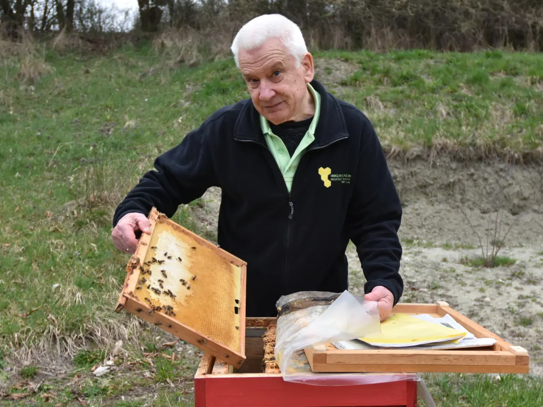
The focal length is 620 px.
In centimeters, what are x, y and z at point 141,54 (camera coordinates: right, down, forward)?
(-340, -394, 1650)

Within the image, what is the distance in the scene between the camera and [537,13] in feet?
48.1

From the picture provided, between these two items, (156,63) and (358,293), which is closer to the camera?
(358,293)

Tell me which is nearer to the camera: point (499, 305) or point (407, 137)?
point (499, 305)

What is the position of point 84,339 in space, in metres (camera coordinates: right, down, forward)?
(-1.47, 1.08, 4.98)

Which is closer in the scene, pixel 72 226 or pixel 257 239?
pixel 257 239

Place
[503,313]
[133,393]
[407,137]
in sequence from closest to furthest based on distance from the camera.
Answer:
[133,393]
[503,313]
[407,137]

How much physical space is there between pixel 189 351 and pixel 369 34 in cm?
1190

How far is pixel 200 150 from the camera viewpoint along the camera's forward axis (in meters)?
2.72

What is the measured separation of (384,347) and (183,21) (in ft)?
56.1

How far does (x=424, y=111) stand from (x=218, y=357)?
382 inches

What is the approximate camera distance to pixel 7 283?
221 inches

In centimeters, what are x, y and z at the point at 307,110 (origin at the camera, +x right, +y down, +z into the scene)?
(16, -41, 270)

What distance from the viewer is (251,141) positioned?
8.50 ft

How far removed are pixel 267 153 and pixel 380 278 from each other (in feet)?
2.30

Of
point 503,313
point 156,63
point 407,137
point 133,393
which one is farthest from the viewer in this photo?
point 156,63

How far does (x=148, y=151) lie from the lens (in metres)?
10.0

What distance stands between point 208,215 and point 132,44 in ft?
33.9

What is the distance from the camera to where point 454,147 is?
10.2 metres

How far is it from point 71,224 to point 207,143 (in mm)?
4964

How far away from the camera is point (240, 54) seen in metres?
2.46

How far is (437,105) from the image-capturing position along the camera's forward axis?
36.4ft

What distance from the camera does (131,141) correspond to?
10.8 metres
